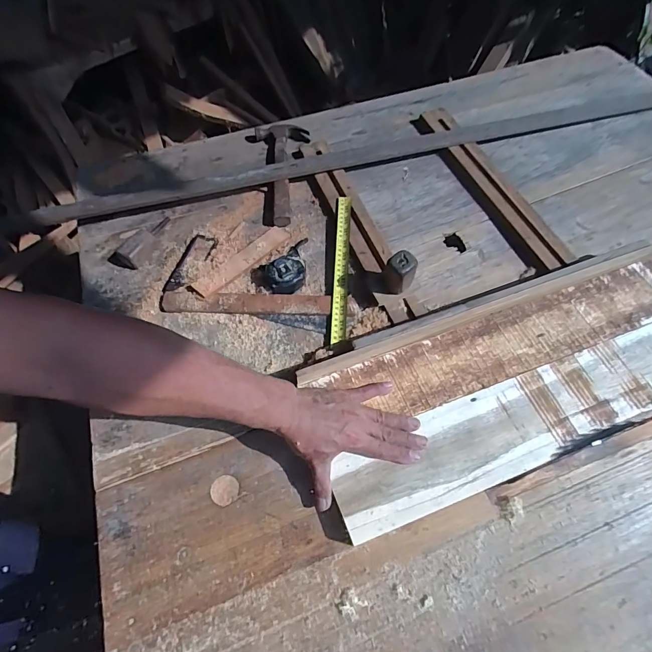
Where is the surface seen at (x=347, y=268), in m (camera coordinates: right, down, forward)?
(0.036, -0.095, 0.640)

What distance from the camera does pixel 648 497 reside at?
0.48 meters

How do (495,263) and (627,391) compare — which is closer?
(627,391)

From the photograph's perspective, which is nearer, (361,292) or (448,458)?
(448,458)

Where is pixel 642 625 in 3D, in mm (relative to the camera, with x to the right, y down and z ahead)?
(345, 326, 420)

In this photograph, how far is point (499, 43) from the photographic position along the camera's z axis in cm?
178.9

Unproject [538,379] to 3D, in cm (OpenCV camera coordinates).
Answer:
(28.6, 7.2, 51.9)

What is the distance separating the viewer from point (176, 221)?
0.72 meters

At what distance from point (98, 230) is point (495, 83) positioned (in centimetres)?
92.6

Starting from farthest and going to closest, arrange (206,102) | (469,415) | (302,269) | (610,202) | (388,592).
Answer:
(206,102) → (610,202) → (302,269) → (469,415) → (388,592)

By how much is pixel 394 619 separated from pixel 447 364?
0.30 m

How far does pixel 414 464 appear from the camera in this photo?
1.530ft

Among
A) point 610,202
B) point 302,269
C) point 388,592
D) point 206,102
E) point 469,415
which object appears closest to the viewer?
point 388,592

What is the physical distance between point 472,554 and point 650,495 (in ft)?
0.80

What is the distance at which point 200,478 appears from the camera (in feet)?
1.61

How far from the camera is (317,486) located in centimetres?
45.1

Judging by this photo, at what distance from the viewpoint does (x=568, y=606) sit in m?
0.43

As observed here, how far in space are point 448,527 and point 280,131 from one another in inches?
30.79

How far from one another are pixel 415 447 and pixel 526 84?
0.91m

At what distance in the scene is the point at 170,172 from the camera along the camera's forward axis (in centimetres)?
80.5

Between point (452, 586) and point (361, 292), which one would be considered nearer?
point (452, 586)

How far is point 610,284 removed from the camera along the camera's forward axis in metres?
0.60

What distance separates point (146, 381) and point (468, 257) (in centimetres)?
54.7
